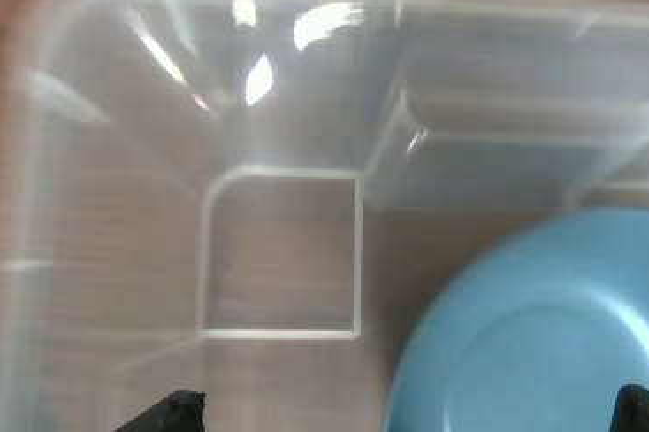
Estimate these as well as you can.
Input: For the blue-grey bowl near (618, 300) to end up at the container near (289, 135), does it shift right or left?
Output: left
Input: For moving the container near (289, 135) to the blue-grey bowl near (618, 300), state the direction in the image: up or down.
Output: down
